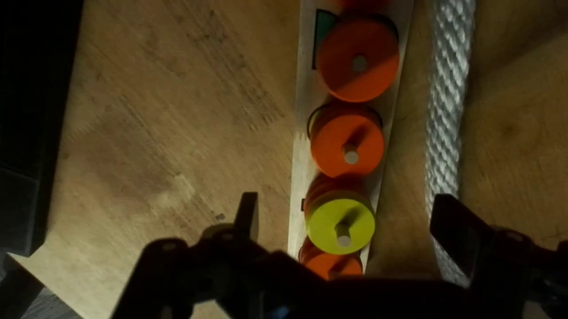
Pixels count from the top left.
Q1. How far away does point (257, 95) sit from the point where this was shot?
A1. 0.183 m

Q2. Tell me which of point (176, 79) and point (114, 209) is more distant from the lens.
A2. point (114, 209)

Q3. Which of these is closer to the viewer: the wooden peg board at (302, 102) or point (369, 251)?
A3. the wooden peg board at (302, 102)

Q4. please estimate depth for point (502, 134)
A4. 0.191 m

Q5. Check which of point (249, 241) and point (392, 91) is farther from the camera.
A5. point (392, 91)

